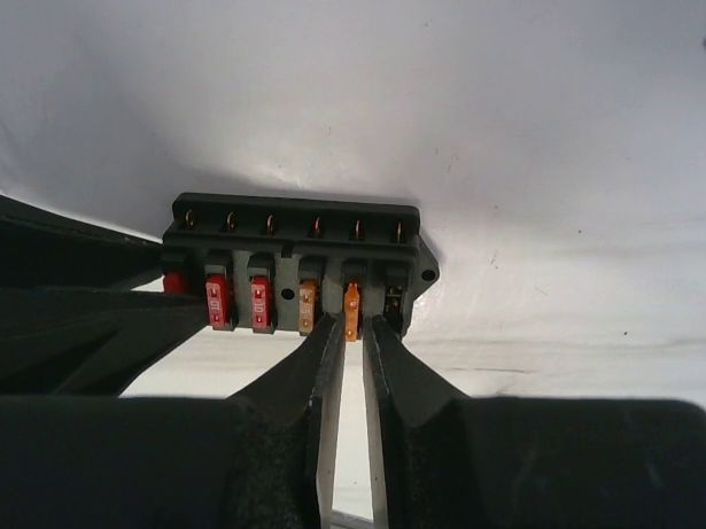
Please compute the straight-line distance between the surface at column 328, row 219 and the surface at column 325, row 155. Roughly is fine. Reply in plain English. About 2 cm, straight-line.
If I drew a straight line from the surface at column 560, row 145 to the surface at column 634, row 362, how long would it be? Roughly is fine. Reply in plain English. I'd say 12 cm.
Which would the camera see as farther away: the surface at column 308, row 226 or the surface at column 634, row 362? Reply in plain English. I'd go with the surface at column 634, row 362.
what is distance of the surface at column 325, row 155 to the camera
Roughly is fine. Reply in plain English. That's 16 cm.
